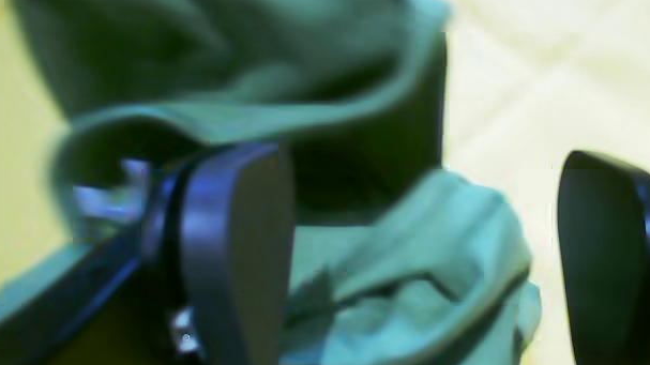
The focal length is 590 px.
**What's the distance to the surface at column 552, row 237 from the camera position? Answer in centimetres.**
Approximately 27.7 cm

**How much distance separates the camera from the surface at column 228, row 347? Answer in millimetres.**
Approximately 90 mm

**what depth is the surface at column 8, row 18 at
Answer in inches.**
Approximately 13.6 in

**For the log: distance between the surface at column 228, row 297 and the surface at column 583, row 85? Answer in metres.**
Approximately 0.278 m

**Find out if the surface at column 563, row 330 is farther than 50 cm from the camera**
No

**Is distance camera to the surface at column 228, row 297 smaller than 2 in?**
No

